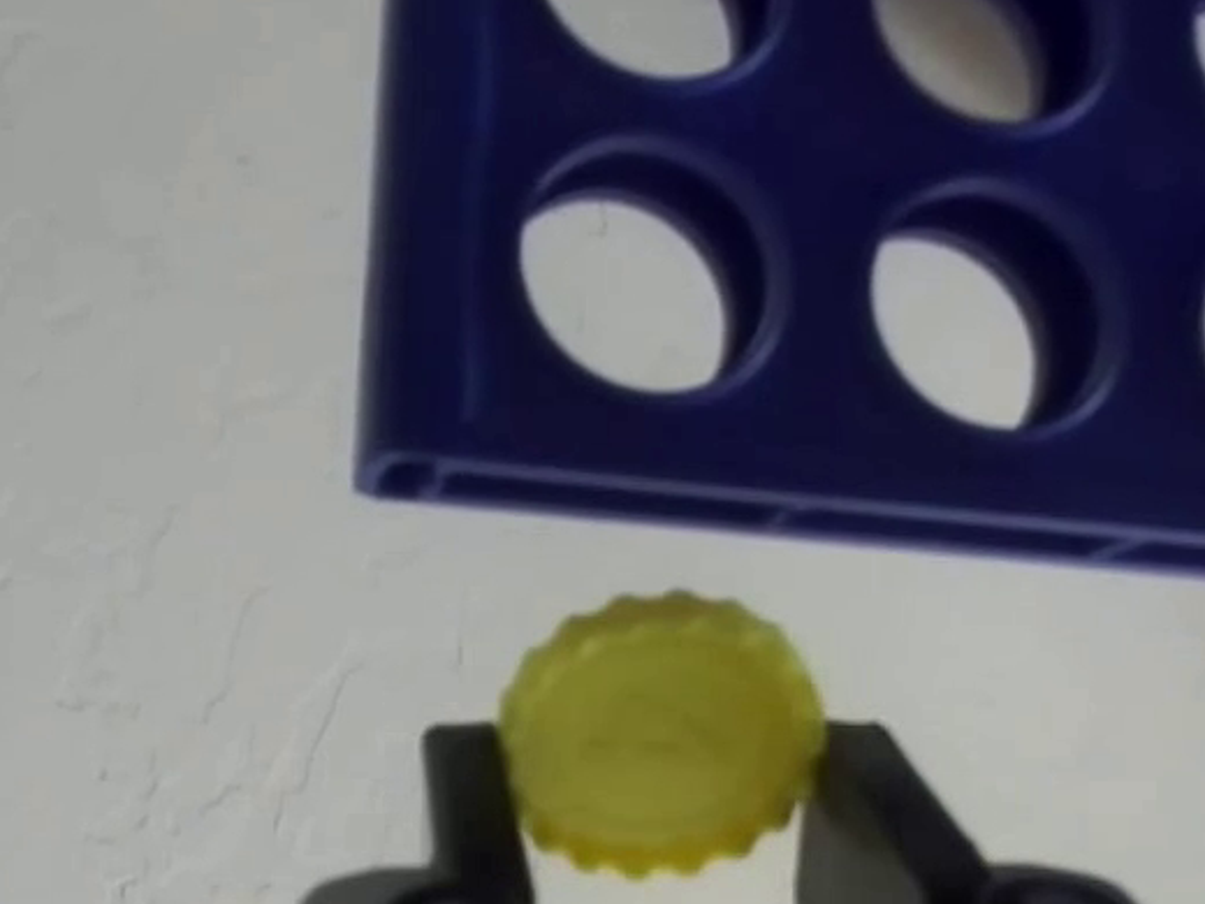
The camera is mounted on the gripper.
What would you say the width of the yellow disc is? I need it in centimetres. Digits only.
3.0
